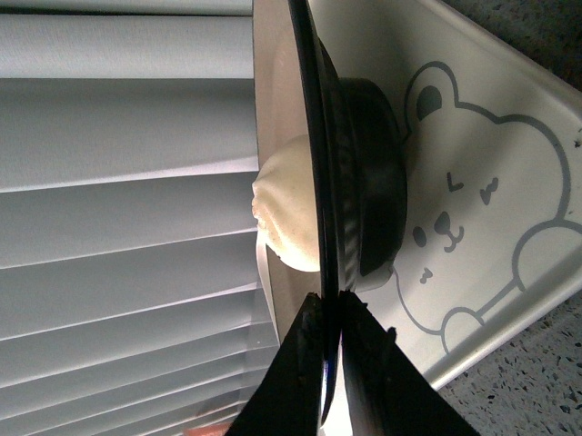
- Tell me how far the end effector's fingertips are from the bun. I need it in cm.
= 6.4
